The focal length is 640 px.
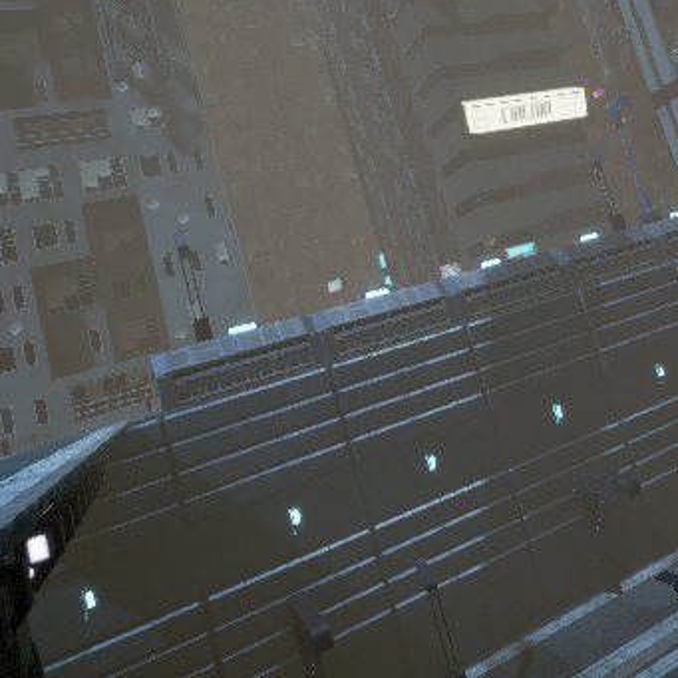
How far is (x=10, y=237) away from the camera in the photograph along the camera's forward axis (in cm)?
3567

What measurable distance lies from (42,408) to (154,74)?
1980 centimetres

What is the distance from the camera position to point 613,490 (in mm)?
24343

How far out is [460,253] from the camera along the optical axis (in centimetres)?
4414

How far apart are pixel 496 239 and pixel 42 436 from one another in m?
28.5

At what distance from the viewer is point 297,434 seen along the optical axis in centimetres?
2419

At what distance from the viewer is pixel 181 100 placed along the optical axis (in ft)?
126

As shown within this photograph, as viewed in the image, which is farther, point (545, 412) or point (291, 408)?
point (545, 412)

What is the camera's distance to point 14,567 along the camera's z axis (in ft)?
27.7

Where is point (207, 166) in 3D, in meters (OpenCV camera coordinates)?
(-7.79, -10.65, 38.37)

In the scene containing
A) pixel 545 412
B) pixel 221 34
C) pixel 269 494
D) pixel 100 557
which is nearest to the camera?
pixel 100 557

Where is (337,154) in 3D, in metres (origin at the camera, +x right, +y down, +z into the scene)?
(-0.09, -20.23, 66.93)

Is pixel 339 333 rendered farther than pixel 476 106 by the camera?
No

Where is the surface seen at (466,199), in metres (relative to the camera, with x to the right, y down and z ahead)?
(8.75, -9.61, 41.77)

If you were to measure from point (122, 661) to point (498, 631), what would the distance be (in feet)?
43.2

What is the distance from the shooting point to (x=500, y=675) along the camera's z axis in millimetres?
24129

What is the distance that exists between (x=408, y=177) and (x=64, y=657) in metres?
32.3

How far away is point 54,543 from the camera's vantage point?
11459 millimetres

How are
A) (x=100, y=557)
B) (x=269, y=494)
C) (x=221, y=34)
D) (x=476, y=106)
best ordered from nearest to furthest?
(x=100, y=557) < (x=269, y=494) < (x=476, y=106) < (x=221, y=34)

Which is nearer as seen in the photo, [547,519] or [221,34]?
[547,519]

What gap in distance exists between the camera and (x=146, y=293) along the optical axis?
4154 cm

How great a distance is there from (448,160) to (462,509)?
2508cm

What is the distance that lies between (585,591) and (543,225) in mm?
24403
